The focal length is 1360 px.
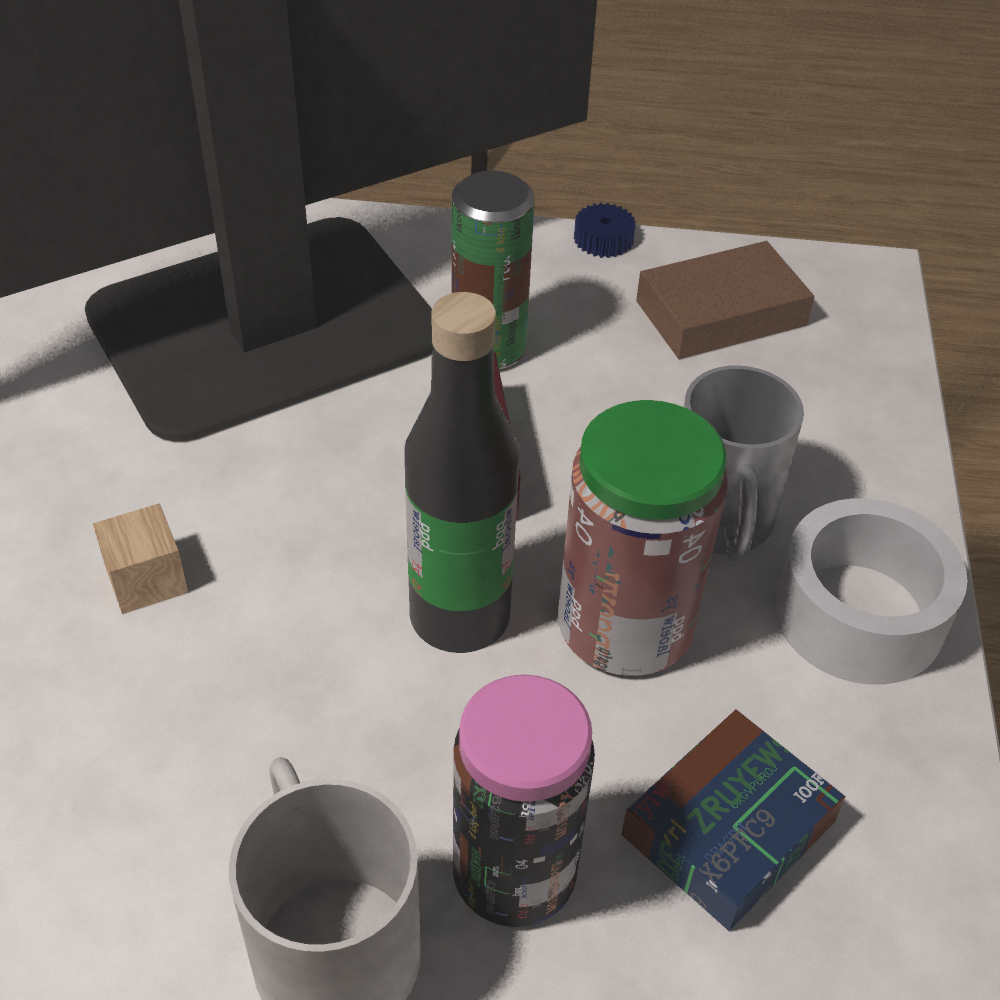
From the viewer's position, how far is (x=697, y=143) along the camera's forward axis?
2.497 metres

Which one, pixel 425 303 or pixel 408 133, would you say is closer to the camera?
pixel 408 133

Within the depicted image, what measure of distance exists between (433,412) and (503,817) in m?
0.201

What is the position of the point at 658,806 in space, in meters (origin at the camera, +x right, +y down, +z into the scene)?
(0.081, 0.156, 0.695)

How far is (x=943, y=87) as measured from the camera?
2650mm

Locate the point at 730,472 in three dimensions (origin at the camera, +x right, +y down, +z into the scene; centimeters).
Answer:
(13.4, -1.6, 79.3)

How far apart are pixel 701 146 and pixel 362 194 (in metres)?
0.631

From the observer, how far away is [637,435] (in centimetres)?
70.1

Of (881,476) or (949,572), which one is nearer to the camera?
(949,572)

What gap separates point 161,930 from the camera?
673 mm

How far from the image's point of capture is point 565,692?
0.609m

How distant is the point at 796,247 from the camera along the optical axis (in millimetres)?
1056

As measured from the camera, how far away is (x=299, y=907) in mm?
679

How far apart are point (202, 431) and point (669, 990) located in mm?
461

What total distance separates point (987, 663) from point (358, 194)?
4.265 feet

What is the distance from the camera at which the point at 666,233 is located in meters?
1.063

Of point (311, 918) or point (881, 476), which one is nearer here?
point (311, 918)
